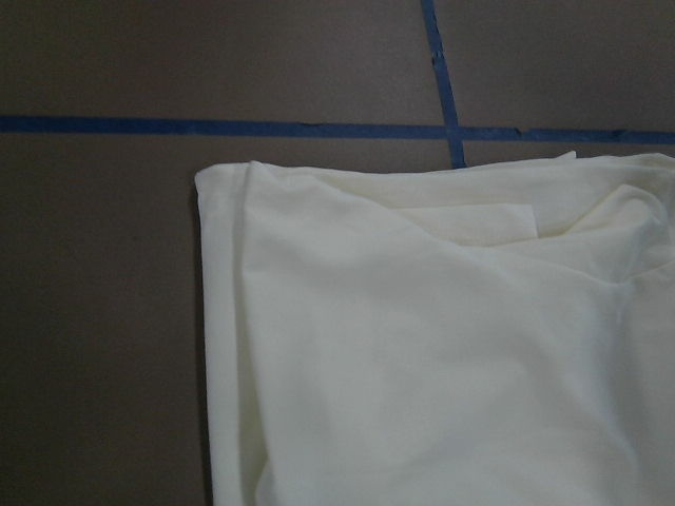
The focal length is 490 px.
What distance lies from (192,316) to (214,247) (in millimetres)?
39

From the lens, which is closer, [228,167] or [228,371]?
[228,371]

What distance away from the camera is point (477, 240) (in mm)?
296

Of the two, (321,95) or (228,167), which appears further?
(321,95)

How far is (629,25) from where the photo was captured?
1.284ft

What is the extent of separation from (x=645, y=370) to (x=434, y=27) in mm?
267

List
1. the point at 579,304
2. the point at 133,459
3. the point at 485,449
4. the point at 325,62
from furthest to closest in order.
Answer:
the point at 325,62, the point at 579,304, the point at 485,449, the point at 133,459

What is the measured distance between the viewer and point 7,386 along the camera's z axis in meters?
0.234

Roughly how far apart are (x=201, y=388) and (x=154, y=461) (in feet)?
0.130

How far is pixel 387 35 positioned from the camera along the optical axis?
13.38 inches

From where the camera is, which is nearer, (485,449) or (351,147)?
(485,449)

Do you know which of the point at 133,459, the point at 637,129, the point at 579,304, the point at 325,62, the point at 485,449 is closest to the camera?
the point at 133,459

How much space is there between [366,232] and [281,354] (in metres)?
0.082

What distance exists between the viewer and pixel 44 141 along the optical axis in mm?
271

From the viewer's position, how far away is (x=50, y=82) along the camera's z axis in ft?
0.923

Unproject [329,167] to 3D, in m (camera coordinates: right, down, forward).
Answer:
(-0.005, -0.054, 0.300)

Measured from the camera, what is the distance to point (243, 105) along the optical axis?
0.988 feet

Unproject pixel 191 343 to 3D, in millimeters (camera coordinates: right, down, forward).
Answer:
(-76, 45, 255)

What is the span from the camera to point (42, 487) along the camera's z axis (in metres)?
0.225

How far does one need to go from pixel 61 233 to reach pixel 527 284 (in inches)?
10.28

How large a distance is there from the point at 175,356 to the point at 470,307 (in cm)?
16.2

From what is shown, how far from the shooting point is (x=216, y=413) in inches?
9.56

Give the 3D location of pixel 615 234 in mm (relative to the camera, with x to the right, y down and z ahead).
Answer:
(180, -14, 319)
